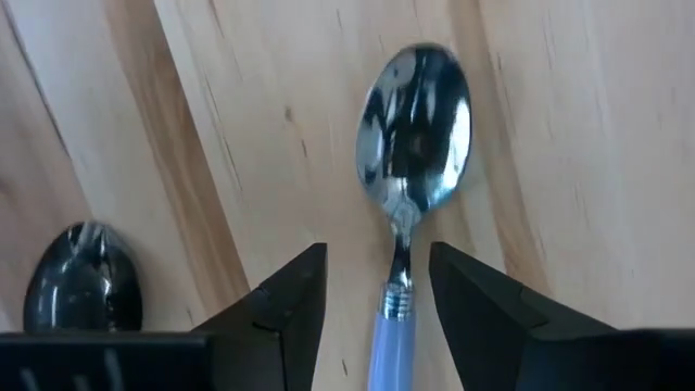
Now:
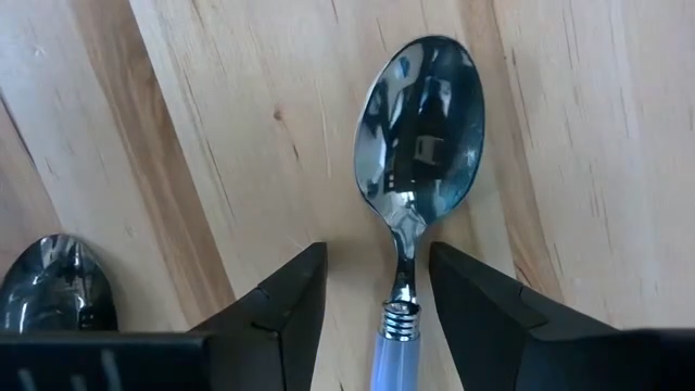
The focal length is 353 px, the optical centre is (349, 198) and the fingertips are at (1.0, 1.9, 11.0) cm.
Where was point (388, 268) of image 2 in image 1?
[386, 252]
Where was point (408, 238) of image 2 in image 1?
[405, 226]
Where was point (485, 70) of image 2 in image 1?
[473, 73]
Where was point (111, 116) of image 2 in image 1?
[139, 116]
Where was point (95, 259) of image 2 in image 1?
[120, 244]
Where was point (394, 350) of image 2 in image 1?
[392, 329]
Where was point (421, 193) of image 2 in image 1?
[416, 185]
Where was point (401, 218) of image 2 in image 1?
[398, 208]
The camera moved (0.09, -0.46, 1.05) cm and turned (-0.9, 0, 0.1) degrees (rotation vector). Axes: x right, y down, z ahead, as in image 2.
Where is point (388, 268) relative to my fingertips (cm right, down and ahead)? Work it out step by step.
In image 1: (386, 252)
Lens distortion: small
With the camera's turn undone = (386, 252) rotated by (0.9, 0, -0.1) degrees = (386, 246)
Parallax in y = 246 − 268 = -22 px
Pixels from centre = 246 − 198 = 48 px
Depth = (focal length × move down − pixels from centre × move ahead) ÷ parallax = (353 × (-0.46) − 48 × 1.05) ÷ (-22) = (-162.38 − 50.4) ÷ (-22) = -212.78 ÷ (-22) = 9.7 cm
Right of the camera = (x − centre x) × depth ÷ focal length = (388 − 349) × 9.7 ÷ 353 = 1.1 cm
Down from the camera = (y − centre y) × depth ÷ focal length = (268 − 198) × 9.7 ÷ 353 = 1.9 cm
From the fingertips = (right, down, depth) − fingertips = (1.1, 1.9, 9.7) − (1.0, 1.9, 11.0) = (0.1, 0.0, -1.3) cm
Between the fingers? yes
